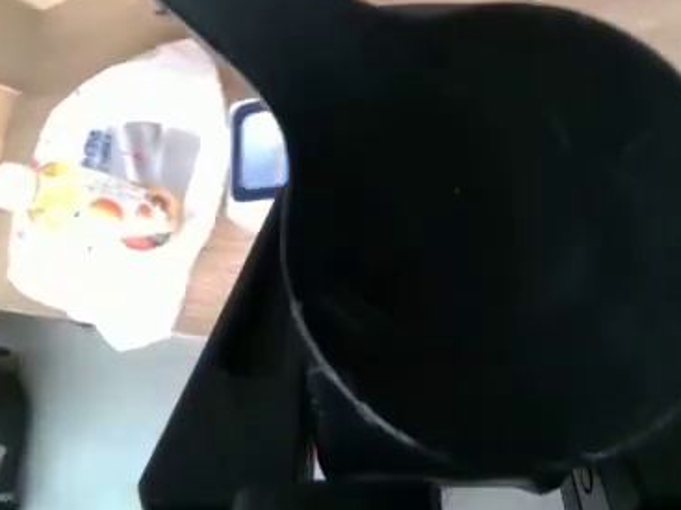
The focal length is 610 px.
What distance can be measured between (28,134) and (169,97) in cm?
41.4

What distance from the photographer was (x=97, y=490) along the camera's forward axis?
67.15 inches

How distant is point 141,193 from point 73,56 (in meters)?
0.385

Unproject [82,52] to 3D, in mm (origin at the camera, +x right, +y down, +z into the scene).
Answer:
(-368, -289, 861)

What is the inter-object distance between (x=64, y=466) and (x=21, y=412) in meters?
0.244

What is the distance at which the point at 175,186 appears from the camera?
67.4 cm

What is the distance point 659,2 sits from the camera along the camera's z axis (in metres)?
0.403

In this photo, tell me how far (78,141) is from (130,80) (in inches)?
5.63

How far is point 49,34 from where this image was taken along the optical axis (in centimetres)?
93.7

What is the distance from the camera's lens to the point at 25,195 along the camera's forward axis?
545 mm

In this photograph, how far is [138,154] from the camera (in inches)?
27.96

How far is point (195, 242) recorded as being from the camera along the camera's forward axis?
23.14 inches

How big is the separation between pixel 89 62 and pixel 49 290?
393 mm

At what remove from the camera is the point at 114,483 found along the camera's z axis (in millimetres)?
1676

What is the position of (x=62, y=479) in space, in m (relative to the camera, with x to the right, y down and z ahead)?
(-0.798, 0.643, 1.798)

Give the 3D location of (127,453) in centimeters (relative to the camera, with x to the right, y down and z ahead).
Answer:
(-57.2, 53.0, 167.4)

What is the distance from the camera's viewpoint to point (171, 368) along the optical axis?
165.2 centimetres
